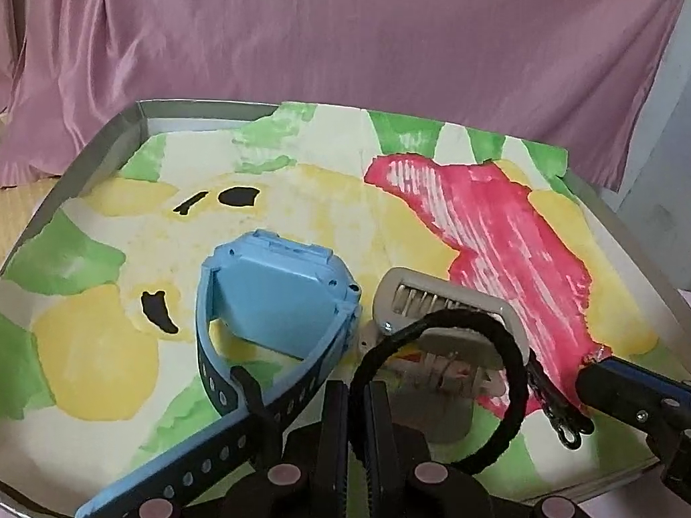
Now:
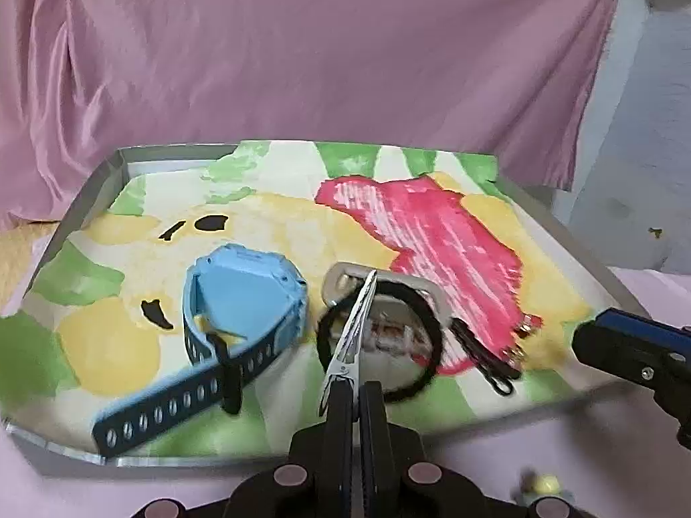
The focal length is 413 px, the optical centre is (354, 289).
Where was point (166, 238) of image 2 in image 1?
[183, 212]
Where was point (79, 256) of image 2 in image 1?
[72, 230]
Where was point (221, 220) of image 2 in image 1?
[251, 193]
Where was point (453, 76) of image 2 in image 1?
[511, 59]
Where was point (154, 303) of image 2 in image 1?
[158, 296]
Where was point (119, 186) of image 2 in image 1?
[134, 144]
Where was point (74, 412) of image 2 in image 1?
[45, 440]
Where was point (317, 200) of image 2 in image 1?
[367, 178]
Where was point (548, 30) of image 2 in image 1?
[612, 23]
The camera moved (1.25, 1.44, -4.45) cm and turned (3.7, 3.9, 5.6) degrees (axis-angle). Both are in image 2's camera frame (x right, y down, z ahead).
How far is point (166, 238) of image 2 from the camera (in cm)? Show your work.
Same point in image 1: (183, 212)
Lens distortion: too large to triangulate
Estimated depth ≈ 24.1 cm
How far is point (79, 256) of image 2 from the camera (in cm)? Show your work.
Same point in image 1: (72, 230)
Lens distortion: too large to triangulate
Estimated depth ≈ 19.3 cm
